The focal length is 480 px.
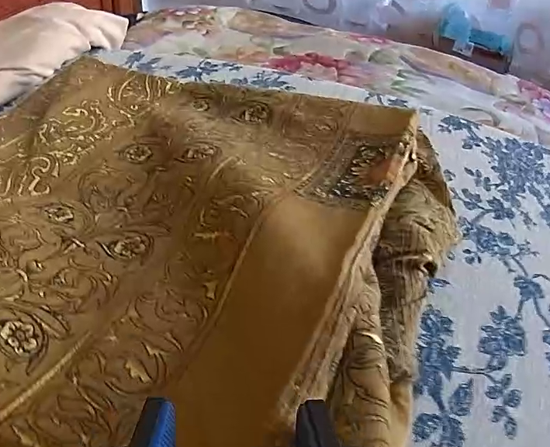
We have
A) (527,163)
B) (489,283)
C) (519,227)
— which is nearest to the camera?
(489,283)

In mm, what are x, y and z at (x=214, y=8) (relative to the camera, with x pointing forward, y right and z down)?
(1441, -178, -688)

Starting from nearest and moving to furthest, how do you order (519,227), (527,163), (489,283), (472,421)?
(472,421)
(489,283)
(519,227)
(527,163)

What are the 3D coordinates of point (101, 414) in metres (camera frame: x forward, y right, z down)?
(0.157, -0.062, 0.067)

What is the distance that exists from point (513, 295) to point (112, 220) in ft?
0.714

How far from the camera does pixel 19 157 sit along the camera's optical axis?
0.968 feet

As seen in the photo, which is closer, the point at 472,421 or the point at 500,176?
the point at 472,421

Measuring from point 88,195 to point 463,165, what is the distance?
9.64 inches

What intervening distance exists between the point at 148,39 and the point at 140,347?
1208 mm

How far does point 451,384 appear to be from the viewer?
0.197m

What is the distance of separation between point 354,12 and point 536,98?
0.981 m

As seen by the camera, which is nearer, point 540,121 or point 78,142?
point 78,142

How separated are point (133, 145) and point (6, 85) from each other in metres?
0.205

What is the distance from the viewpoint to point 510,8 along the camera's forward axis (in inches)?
64.01

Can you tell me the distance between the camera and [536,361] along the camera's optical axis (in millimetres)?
207

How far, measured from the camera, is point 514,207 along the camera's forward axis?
0.975ft

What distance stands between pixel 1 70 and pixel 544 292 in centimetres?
47.4

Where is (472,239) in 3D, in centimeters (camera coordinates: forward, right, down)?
(26.8, 11.4, 0.6)

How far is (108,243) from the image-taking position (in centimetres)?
23.4

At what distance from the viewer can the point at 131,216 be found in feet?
0.828

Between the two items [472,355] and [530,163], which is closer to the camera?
[472,355]

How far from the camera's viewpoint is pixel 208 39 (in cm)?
125.0

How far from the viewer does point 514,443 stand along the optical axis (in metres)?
0.175
